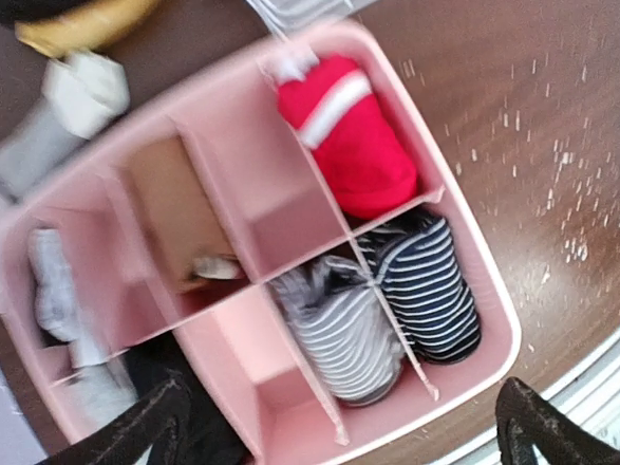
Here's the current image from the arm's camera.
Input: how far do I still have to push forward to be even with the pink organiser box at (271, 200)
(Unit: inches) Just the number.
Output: 7.2
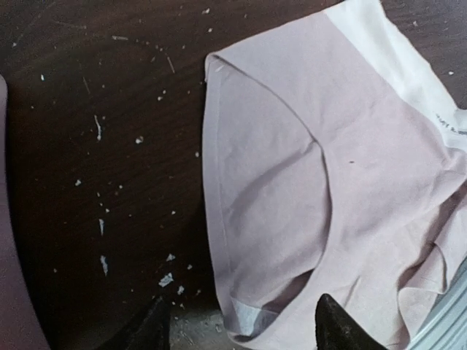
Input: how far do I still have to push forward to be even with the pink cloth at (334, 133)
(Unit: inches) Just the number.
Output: 3.5
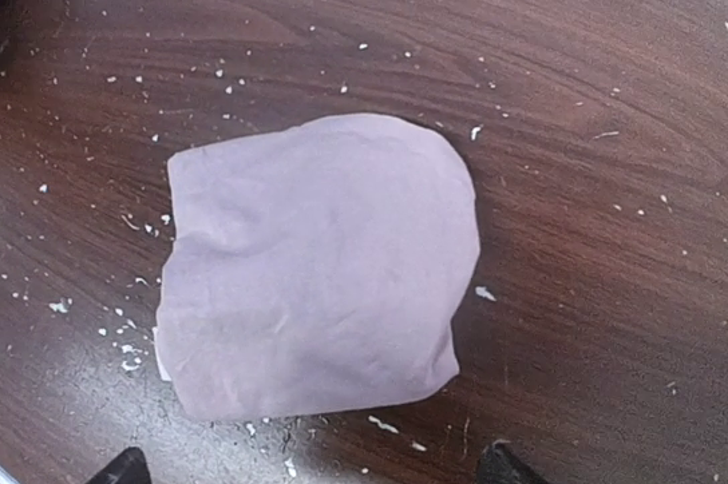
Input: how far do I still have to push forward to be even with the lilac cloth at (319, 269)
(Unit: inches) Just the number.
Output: 2.7
